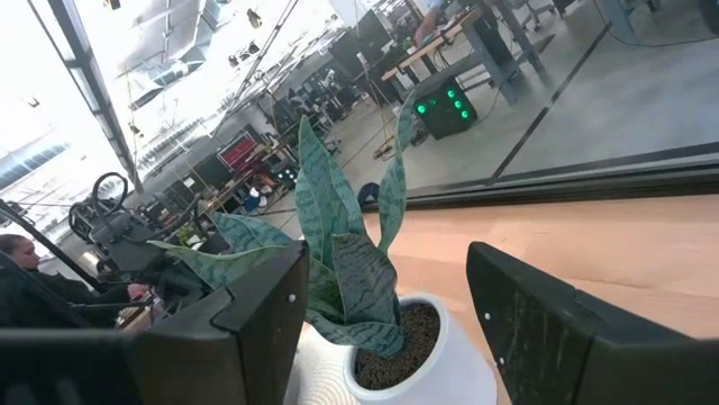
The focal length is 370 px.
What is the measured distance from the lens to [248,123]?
4545 mm

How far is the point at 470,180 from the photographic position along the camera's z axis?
255.1 centimetres

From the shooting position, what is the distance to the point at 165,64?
415.0 cm

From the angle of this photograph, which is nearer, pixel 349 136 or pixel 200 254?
pixel 200 254

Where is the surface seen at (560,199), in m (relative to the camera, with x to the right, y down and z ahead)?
(0.211, -0.003, 0.384)

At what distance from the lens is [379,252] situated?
0.678ft

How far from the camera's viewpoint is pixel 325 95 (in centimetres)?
457.2

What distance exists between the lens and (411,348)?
0.25 metres

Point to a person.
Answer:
[25,276]

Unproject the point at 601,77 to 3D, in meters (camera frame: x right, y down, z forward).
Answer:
(1.654, -0.858, 2.477)

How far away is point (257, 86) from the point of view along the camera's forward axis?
4.51 meters

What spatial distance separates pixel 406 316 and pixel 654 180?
24.8cm

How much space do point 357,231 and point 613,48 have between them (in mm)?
3300

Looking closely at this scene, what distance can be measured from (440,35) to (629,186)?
3.19m

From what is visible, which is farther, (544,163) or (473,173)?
(473,173)

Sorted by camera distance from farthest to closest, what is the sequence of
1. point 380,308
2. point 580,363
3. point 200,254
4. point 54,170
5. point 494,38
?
point 54,170
point 494,38
point 380,308
point 200,254
point 580,363

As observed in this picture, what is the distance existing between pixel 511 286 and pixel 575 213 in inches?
12.61

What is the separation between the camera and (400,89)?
3990 millimetres
